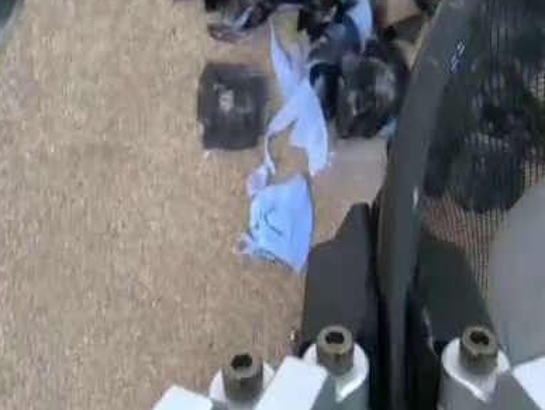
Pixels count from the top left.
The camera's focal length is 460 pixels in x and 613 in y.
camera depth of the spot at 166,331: 0.367 m
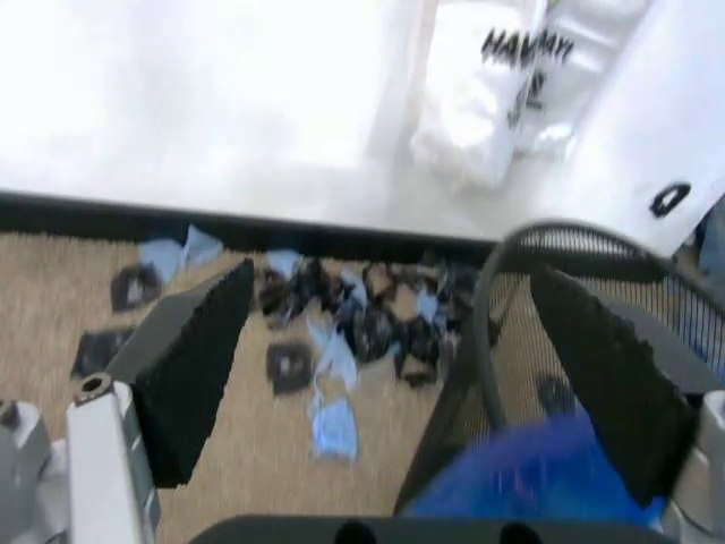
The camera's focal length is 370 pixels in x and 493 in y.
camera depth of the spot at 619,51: 0.443 m
